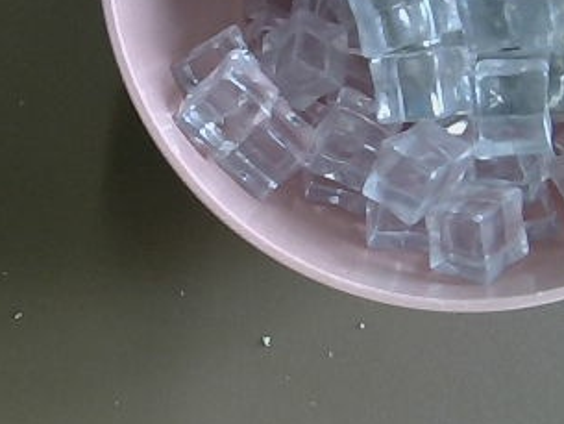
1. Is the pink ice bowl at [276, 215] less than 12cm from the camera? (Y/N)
N
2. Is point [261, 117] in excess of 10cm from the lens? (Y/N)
Y
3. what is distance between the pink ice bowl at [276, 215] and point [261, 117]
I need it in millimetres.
The distance is about 32mm.
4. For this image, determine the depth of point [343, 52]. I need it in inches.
About 10.9in from the camera.
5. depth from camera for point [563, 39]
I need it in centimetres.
The camera is 24.8cm from point [563, 39].
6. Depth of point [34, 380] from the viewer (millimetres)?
334mm or so.
